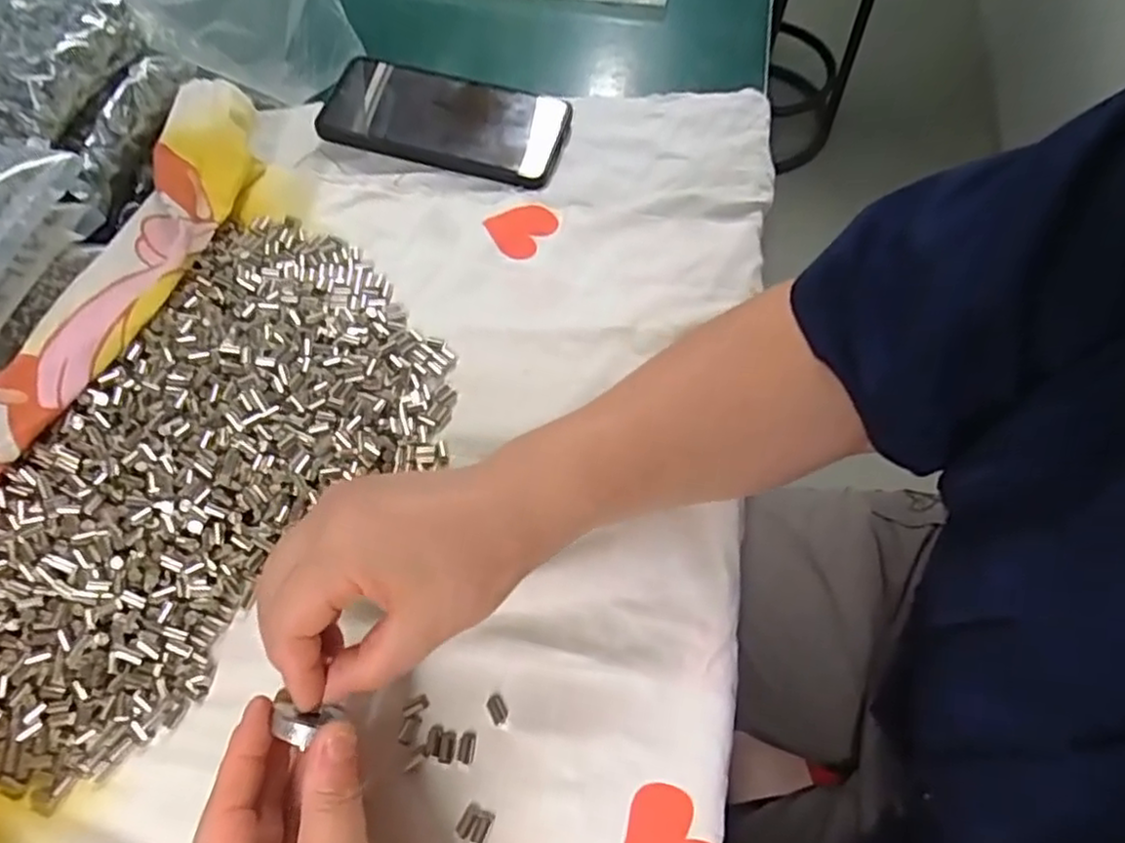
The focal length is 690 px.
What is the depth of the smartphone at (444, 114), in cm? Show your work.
Edges: (327, 98), (562, 148)
Real span across the line of sight ≈ 16.5 cm
Span in pixels = sqrt((562 - 327)^2 + (148 - 98)^2) = 240 px
Depth = focal length * real span / span in pixels = 690 * 16.5 / 240 = 47.4 cm
